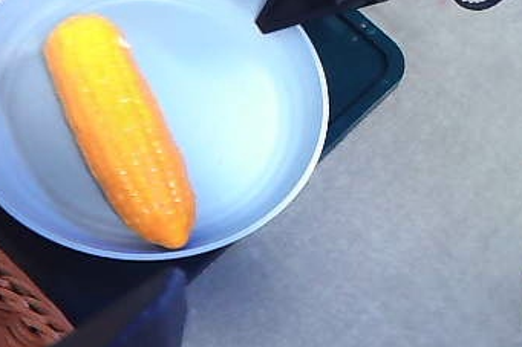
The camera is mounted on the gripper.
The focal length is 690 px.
Input: What width must the gripper clear to close on the corn at (118, 129)?
Output: 0.048 m
Input: Estimate the distance between the camera and the tray at (372, 55).
Output: 0.490 m
Input: For my depth test, please say which of the corn at (118, 129) and the plate at (241, 84) is the farther object.
Output: the plate
